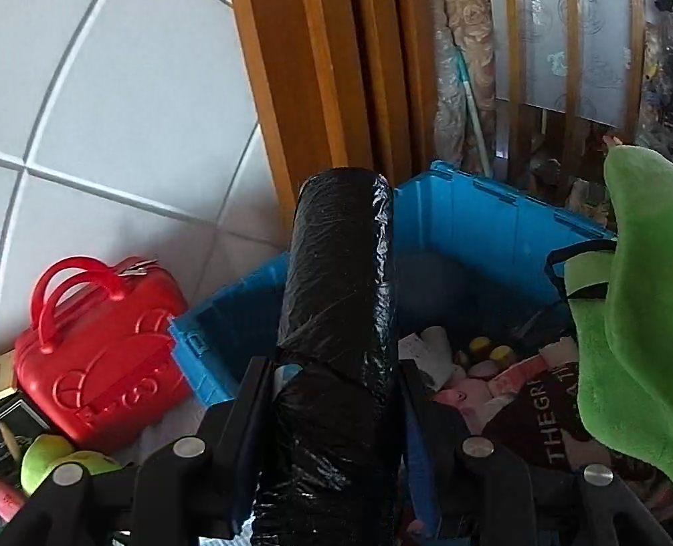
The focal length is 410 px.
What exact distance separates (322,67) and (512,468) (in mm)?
782

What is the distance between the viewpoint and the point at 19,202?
0.52m

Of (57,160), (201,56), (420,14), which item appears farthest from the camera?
(420,14)

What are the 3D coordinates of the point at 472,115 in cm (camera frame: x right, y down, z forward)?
(40.4, -46.4, 110.6)

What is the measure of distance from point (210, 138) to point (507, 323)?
63.0 cm

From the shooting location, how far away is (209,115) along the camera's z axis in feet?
2.39

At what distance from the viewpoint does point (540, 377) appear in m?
0.36

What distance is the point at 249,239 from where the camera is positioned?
3.011 ft

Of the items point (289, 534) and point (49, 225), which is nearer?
point (289, 534)

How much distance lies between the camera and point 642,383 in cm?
12.4

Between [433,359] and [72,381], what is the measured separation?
1.622ft

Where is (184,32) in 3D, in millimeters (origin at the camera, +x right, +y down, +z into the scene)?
(-276, -437, 619)

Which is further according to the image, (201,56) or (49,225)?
(201,56)

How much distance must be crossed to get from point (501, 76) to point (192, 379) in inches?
53.79

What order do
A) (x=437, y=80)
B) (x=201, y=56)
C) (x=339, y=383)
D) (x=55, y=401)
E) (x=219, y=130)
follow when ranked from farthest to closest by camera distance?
1. (x=437, y=80)
2. (x=219, y=130)
3. (x=201, y=56)
4. (x=55, y=401)
5. (x=339, y=383)

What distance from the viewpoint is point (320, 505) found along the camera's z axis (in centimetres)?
8.3

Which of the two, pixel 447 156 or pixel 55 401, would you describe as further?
pixel 447 156

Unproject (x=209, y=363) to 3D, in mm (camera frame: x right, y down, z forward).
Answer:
(-107, 76, 328)

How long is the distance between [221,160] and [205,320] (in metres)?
0.49

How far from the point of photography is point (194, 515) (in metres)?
0.07

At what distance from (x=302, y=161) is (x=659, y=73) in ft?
11.44

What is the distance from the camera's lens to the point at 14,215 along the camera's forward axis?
0.52 m

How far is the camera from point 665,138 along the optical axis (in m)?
2.36
